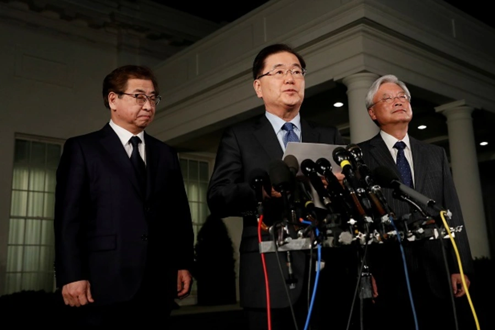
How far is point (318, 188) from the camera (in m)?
1.544
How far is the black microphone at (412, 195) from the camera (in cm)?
156.4
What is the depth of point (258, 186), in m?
1.540
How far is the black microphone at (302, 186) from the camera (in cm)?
151.8
